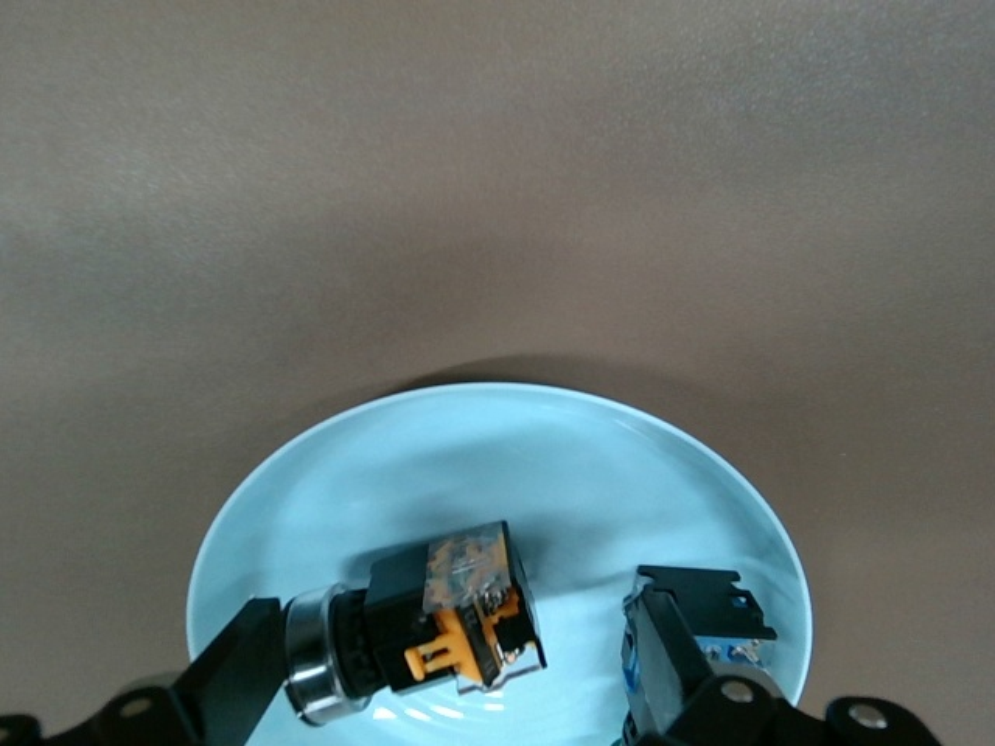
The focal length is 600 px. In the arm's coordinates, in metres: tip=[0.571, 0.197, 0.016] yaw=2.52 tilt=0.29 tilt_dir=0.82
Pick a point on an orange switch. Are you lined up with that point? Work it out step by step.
Orange switch: pixel (442, 617)
Where the gripper would land: (464, 607)
Gap right in the picture ≈ -0.005 m
Gap up in the picture ≈ 0.005 m
Picture right, in the arm's axes = (cos(yaw), sin(yaw)) = (cos(2.52), sin(2.52)) = (-0.813, 0.582)
Picture up, in the arm's axes = (-sin(yaw), cos(yaw)) = (-0.582, -0.813)
Move = gap right * picture right + gap up * picture up = -0.005 * (-0.813, 0.582) + 0.005 * (-0.582, -0.813) = (0.001, -0.007) m
Target = tip + move = (0.571, 0.197) + (0.001, -0.007) = (0.572, 0.190) m
Distance to move = sqrt(0.001^2 + (-0.007)^2) = 0.007 m
Lined up (within 0.02 m)? 0.007 < 0.02, so yes
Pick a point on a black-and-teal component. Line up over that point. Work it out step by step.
Black-and-teal component: pixel (705, 617)
Where the gripper would land: (464, 607)
Gap right in the picture ≈ 0.067 m
Gap up in the picture ≈ -0.005 m
Picture right, in the arm's axes = (cos(yaw), sin(yaw)) = (cos(2.52), sin(2.52)) = (-0.813, 0.582)
Picture up, in the arm's axes = (-sin(yaw), cos(yaw)) = (-0.582, -0.813)
Move = gap right * picture right + gap up * picture up = 0.067 * (-0.813, 0.582) + (-0.005) * (-0.582, -0.813) = (-0.052, 0.043) m
Target = tip + move = (0.571, 0.197) + (-0.052, 0.043) = (0.519, 0.240) m
Distance to move = sqrt((-0.052)^2 + 0.043^2) = 0.067 m
Lined up before moving (within 0.02 m)? 0.067 >= 0.02, so no
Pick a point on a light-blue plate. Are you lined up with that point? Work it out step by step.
Light-blue plate: pixel (512, 453)
Where the gripper would land: (464, 607)
Gap right in the picture ≈ 0.013 m
Gap up in the picture ≈ 0.035 m
Picture right, in the arm's axes = (cos(yaw), sin(yaw)) = (cos(2.52), sin(2.52)) = (-0.813, 0.582)
Picture up, in the arm's axes = (-sin(yaw), cos(yaw)) = (-0.582, -0.813)
Move = gap right * picture right + gap up * picture up = 0.013 * (-0.813, 0.582) + 0.035 * (-0.582, -0.813) = (-0.031, -0.021) m
Target = tip + move = (0.571, 0.197) + (-0.031, -0.021) = (0.540, 0.176) m
Distance to move = sqrt((-0.031)^2 + (-0.021)^2) = 0.037 m
Lined up (within 0.02 m)? 0.037 >= 0.02, so no
